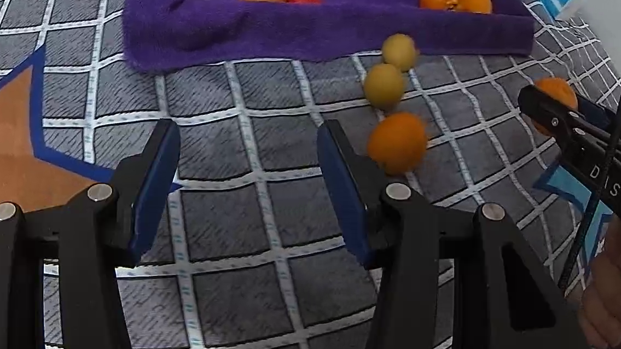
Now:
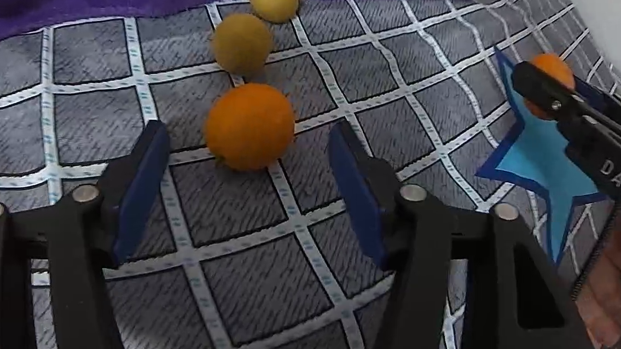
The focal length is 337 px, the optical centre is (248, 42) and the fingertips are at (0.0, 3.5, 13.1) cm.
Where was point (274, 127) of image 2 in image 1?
[417, 145]
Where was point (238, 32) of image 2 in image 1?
[385, 78]
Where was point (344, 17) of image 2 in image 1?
[442, 69]
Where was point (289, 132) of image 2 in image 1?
[424, 148]
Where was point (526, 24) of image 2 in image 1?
[569, 76]
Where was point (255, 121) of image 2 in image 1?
[407, 140]
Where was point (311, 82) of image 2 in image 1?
[425, 116]
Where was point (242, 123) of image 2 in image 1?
[400, 142]
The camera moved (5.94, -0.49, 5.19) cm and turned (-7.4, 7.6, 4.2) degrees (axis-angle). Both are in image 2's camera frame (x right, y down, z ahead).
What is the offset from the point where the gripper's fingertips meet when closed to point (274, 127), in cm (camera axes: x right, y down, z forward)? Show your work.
In image 1: (417, 145)
Lens distortion: too large to triangulate
Estimated depth: about 11.3 cm
Right of the camera = (x - centre x) * depth / focal length = (274 - 248) * 11.3 / 337 = 0.9 cm
Down from the camera = (y - centre y) * depth / focal length = (127 - 42) * 11.3 / 337 = 2.9 cm
Offset = (right, down, depth) - fingertips = (0.9, 2.9, 11.3) - (0.0, 3.5, 13.1) = (0.9, -0.6, -1.8) cm
Is that point where the fingertips would close? yes
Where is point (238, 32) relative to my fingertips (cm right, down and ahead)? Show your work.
In image 1: (385, 78)
Lens distortion: too large to triangulate
Estimated depth: about 14.0 cm
Right of the camera = (x - centre x) * depth / focal length = (238 - 248) * 14.0 / 337 = -0.4 cm
Down from the camera = (y - centre y) * depth / focal length = (32 - 42) * 14.0 / 337 = -0.4 cm
Offset = (right, down, depth) - fingertips = (-0.4, -0.4, 14.0) - (0.0, 3.5, 13.1) = (-0.4, -3.9, 0.9) cm
Is that point where the fingertips would close? no
